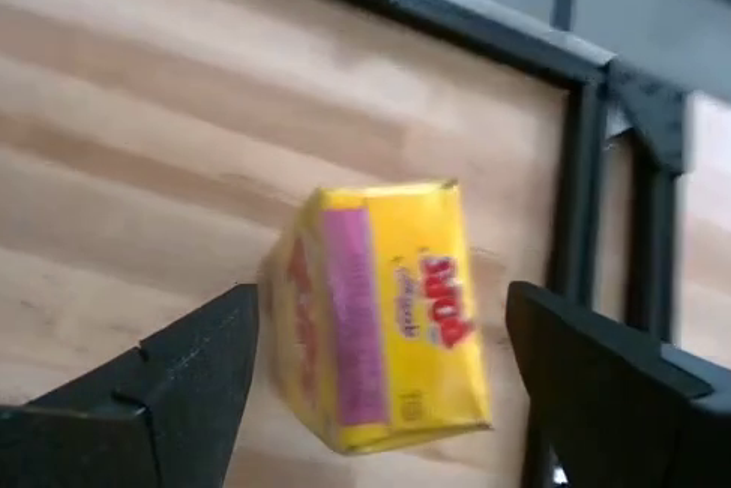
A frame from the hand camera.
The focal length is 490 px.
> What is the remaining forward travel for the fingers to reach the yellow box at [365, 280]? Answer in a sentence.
The axial distance from the jaws to the yellow box at [365, 280] is 2.0 cm.
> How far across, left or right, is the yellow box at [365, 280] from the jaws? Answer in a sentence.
Centering the tool tip on the yellow box at [365, 280] calls for a sideways translation of 0.4 cm left.
